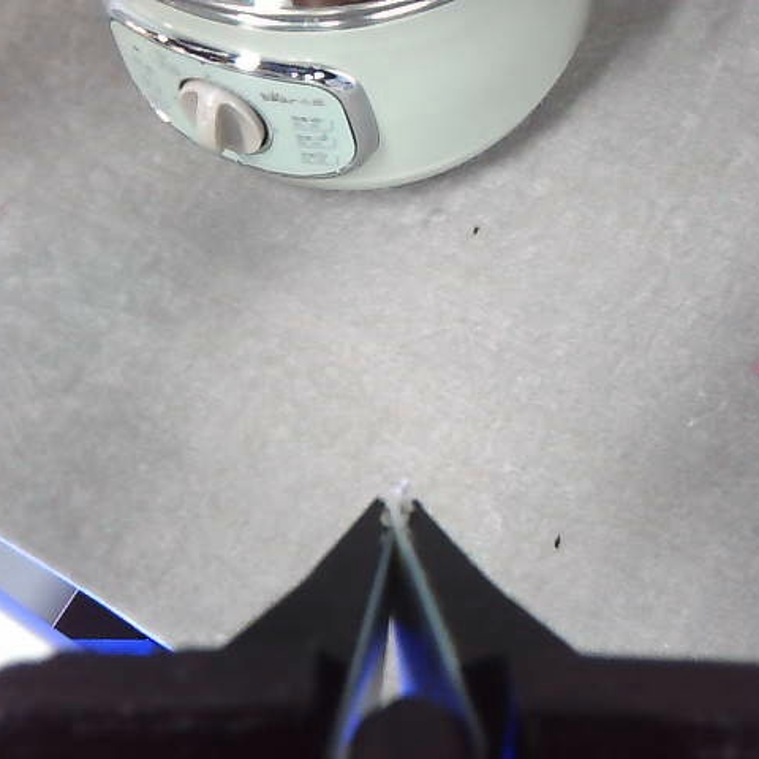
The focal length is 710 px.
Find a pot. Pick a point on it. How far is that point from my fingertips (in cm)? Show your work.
Where the fingertips would meet: pixel (400, 514), depth ≈ 13.4 cm
Pot: pixel (422, 94), depth ≈ 29.9 cm
Ahead = object depth − fingertip depth = 29.9 − 13.4 = 16.5 cm
Right of the fingertips ≈ 0.9 cm
Down from the fingertips ≈ -14.5 cm
Distance = √(ahead² + right² + down²) = √(16.5² + 0.9² + (-14.5)²) = 22.0 cm
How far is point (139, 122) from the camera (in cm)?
40.8
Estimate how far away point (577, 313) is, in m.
0.365
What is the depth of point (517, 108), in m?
0.350
